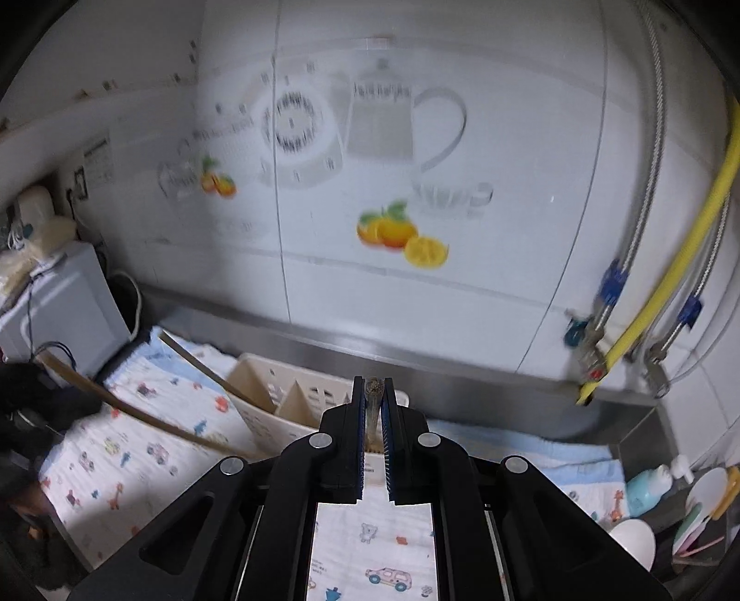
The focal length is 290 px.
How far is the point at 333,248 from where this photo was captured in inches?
12.48

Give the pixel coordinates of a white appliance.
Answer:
[60, 296]

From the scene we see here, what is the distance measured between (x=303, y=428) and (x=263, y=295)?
0.22m

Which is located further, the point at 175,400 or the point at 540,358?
the point at 175,400

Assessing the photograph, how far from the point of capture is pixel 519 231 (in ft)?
0.81

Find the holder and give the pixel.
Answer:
(277,402)

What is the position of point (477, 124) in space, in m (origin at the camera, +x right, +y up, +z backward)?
(0.097, 0.170, -0.199)

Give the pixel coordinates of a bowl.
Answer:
(634, 540)

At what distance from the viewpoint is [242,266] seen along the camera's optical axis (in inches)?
14.62

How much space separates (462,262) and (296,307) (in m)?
0.23

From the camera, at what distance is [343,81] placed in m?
0.20

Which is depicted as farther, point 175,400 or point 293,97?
point 175,400

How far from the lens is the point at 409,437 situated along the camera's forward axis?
0.09 meters

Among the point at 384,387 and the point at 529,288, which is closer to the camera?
the point at 384,387

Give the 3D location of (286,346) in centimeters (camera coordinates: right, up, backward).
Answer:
(-11.9, -4.6, -39.9)

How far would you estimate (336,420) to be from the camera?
0.307 ft

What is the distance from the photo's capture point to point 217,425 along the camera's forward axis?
373 millimetres

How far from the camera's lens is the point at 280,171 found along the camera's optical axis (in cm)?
27.5

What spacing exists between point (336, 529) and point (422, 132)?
442 mm

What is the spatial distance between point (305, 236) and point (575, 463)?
517 millimetres
